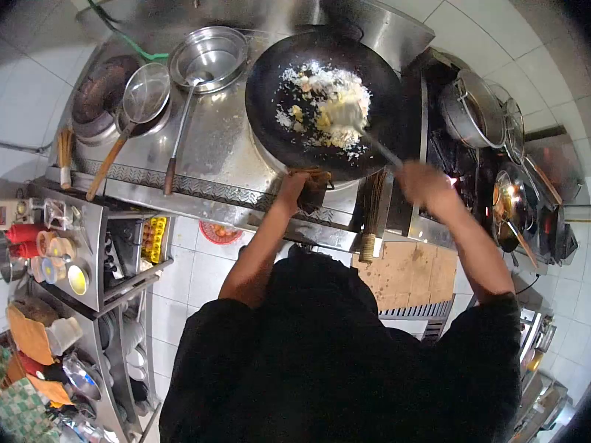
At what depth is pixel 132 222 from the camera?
855 millimetres

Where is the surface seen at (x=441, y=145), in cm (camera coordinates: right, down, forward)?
(52.4, -26.9, 65.6)

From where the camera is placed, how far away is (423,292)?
4.948 feet

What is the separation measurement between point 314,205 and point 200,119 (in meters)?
0.49

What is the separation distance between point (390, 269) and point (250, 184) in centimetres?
121.6

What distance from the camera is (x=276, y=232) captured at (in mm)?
456

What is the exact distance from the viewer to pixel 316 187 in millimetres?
509

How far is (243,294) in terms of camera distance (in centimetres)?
38.4

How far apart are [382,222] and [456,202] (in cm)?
42.1

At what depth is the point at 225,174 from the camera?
0.68m

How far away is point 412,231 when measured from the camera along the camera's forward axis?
2.204 ft

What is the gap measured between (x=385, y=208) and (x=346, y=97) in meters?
0.38

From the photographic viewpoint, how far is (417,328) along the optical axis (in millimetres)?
1494

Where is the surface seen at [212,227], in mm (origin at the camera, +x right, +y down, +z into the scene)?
(-461, 32, 1209)

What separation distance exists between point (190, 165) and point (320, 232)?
18.55 inches

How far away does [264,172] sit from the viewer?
0.70 meters

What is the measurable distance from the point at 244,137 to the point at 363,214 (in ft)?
1.50

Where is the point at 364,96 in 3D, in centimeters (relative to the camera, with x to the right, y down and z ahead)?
(22.3, -39.6, 62.0)
